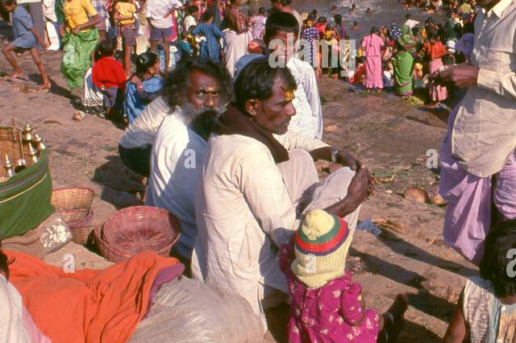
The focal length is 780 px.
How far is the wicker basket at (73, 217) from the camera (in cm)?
490.2
